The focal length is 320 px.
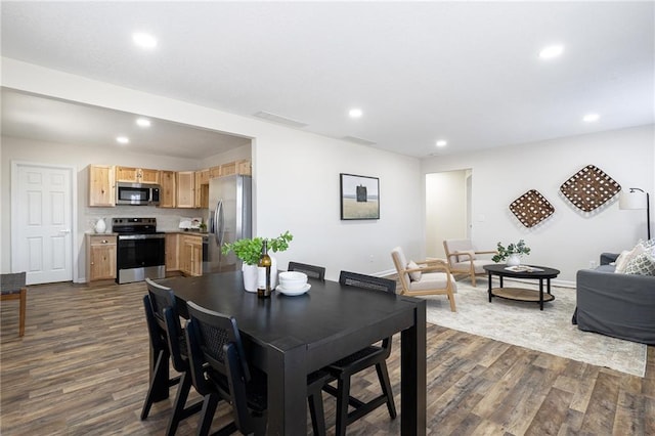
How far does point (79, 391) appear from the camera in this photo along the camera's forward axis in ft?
7.45

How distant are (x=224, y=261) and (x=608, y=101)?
5383mm

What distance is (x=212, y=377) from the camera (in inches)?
62.4

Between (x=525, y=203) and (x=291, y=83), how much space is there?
5009mm

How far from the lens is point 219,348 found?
136 cm

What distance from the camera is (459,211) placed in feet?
27.2

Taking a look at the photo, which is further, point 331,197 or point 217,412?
point 331,197

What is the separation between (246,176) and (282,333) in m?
3.50

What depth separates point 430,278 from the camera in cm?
423

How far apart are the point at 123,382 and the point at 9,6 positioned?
2669 millimetres

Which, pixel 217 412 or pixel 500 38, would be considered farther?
pixel 500 38

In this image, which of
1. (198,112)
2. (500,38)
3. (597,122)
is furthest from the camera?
(597,122)

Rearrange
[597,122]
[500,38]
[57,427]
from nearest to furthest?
[57,427]
[500,38]
[597,122]

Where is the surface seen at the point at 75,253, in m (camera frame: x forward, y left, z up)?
(5.88, 4.70, -0.66)

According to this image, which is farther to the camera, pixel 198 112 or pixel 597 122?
pixel 597 122

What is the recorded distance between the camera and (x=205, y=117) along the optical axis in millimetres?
3906

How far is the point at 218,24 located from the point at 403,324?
2308mm

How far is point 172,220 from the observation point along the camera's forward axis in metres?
7.04

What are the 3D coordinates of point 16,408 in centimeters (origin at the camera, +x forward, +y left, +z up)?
(206, 202, -124)

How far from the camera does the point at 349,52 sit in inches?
103

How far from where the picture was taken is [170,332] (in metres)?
1.62

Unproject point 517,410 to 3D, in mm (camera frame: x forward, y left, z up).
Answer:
(2021, -1215, -1235)

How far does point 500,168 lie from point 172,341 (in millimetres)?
6463
